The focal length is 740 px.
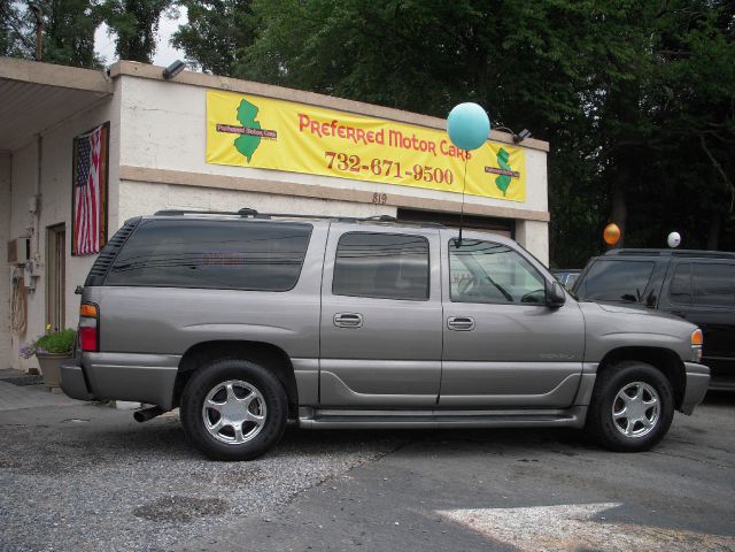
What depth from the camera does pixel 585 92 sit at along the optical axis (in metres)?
24.2

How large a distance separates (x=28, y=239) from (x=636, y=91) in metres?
19.0

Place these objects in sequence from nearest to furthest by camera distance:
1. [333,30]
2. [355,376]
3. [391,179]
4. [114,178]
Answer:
[355,376], [114,178], [391,179], [333,30]

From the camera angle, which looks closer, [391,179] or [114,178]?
[114,178]

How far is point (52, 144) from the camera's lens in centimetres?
1126

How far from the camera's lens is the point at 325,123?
1109cm

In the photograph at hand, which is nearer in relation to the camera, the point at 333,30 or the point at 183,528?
the point at 183,528

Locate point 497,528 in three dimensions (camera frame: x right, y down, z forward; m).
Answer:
(0.76, 1.46, 4.32)

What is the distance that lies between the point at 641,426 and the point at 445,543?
3.08 metres

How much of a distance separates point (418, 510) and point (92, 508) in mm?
1958

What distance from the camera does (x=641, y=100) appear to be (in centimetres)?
2431

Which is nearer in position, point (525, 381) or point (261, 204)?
point (525, 381)

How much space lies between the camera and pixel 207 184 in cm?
981

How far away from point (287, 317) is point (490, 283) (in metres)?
1.75

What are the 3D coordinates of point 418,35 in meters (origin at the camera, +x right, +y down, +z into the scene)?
(1.51, -7.10, 21.94)

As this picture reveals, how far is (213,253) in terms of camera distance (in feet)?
19.1

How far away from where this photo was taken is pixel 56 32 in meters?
29.2

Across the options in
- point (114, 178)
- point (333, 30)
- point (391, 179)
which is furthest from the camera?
point (333, 30)

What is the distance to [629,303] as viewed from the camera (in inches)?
356

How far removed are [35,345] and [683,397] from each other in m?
7.93

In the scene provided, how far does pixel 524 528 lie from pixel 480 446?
220 cm

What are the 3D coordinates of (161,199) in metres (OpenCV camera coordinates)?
(-2.62, -0.97, 9.45)

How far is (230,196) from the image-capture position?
10086 millimetres
